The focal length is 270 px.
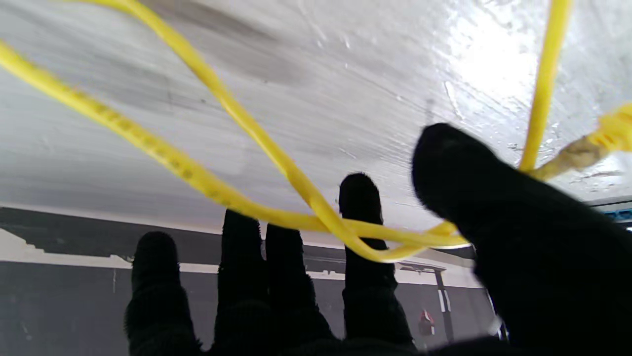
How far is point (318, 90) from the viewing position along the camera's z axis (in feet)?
0.394

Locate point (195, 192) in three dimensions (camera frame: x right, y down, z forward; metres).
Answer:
(-0.113, 0.013, 0.261)

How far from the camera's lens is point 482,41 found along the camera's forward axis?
96 millimetres

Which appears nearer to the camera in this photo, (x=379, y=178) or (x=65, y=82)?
(x=65, y=82)

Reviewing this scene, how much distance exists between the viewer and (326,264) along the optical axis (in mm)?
552

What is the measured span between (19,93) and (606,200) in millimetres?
548

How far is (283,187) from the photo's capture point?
0.833 feet

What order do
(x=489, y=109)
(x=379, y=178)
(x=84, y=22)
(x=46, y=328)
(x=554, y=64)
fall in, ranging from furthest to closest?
(x=46, y=328) → (x=379, y=178) → (x=489, y=109) → (x=554, y=64) → (x=84, y=22)

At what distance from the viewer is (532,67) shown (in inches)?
4.27

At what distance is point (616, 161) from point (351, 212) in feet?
0.785

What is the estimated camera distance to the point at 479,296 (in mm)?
879

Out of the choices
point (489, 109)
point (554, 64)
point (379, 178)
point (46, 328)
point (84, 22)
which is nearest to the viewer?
point (84, 22)

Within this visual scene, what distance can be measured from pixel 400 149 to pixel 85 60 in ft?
0.548

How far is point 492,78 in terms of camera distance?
114mm

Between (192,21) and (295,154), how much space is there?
10.7 cm

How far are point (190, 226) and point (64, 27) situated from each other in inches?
14.61

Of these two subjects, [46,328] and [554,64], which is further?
[46,328]

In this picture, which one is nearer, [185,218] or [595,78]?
[595,78]

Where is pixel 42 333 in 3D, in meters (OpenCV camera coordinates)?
(-0.325, 0.186, 0.317)

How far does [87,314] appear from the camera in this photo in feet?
1.128

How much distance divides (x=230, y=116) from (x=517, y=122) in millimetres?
157

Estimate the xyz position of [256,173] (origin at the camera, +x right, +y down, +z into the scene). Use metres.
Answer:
(-0.044, -0.005, 0.216)

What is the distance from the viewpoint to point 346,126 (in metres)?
0.151
